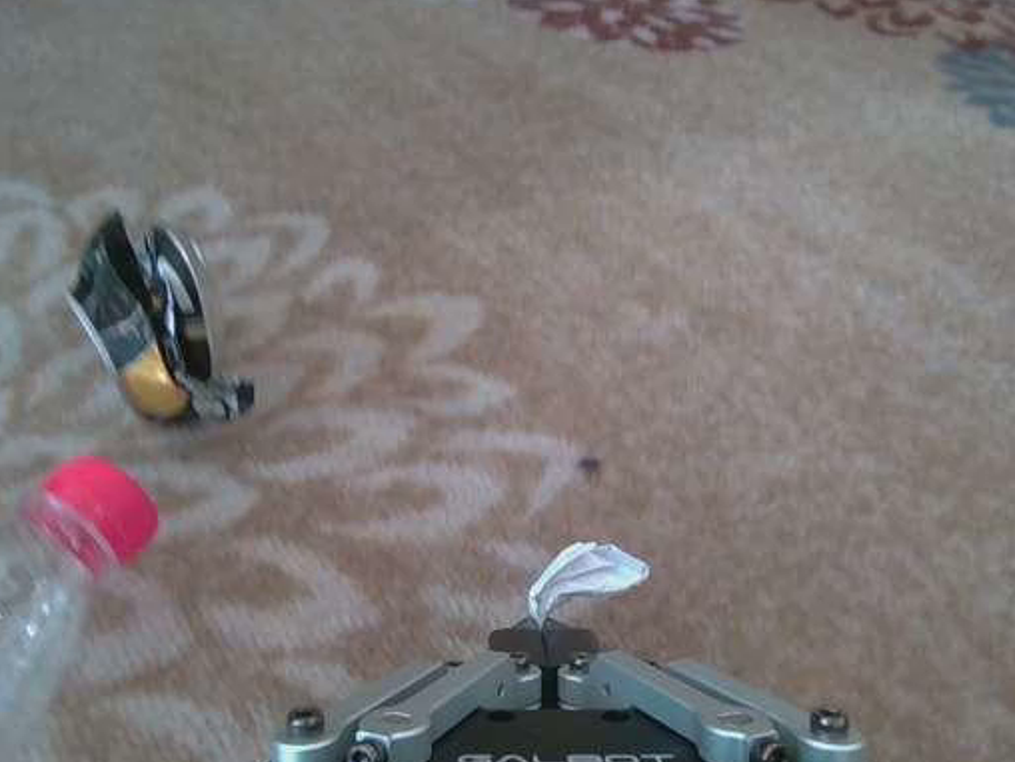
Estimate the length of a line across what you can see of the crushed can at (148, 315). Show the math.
Real span ≈ 7.5 cm
Endpoints: (108, 214), (190, 420)
Apparent span = √((190 − 108)² + (420 − 214)²) = 222 px
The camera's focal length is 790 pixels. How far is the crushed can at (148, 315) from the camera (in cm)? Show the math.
Depth = focal length × real span ÷ apparent span = 790 × 7.5 ÷ 222 = 26.7 cm
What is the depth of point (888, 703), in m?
0.235
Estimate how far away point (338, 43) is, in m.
0.551
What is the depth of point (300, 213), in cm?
39.2
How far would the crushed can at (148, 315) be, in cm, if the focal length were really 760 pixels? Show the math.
Depth = focal length × real span ÷ apparent span = 760 × 7.5 ÷ 222 = 25.7 cm
